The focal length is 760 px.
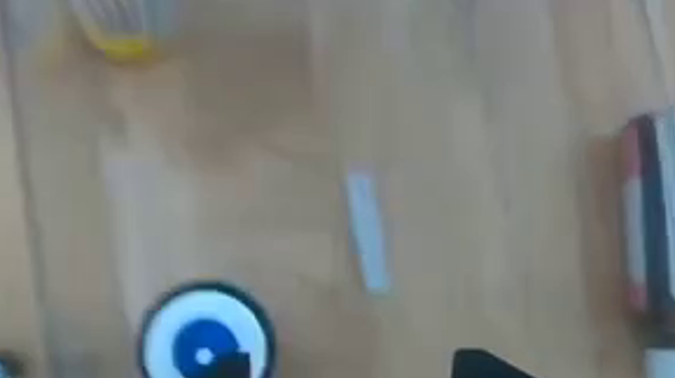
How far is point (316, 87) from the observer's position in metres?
0.286

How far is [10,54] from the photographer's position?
0.269 meters

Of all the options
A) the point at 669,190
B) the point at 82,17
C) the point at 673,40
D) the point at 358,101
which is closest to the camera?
the point at 82,17

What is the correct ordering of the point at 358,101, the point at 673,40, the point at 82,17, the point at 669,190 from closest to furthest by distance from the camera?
the point at 82,17
the point at 669,190
the point at 358,101
the point at 673,40

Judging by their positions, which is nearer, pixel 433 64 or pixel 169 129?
pixel 169 129

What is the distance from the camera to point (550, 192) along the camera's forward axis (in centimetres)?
29.3

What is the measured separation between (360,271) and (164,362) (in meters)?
0.122

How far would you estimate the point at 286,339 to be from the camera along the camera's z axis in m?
0.265

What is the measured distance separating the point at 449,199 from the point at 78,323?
14.2 centimetres

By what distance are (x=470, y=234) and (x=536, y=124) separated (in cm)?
5.0

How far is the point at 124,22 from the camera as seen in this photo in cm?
23.8

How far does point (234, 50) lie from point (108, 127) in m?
0.055

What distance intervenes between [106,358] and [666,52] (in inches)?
9.58

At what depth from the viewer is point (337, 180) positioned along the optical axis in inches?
11.01

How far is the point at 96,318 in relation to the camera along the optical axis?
0.255 m

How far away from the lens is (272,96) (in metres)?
0.282

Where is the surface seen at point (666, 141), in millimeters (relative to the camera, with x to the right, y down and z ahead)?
(110, -16, 269)

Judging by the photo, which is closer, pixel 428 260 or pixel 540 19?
pixel 428 260

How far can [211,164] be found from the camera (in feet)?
0.897

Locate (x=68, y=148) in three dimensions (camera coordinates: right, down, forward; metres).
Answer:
(-0.097, -0.015, 0.266)

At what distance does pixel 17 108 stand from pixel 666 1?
0.831 ft

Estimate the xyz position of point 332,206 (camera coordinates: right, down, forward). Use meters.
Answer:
(-0.002, 0.007, 0.278)

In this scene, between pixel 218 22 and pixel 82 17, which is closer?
pixel 82 17
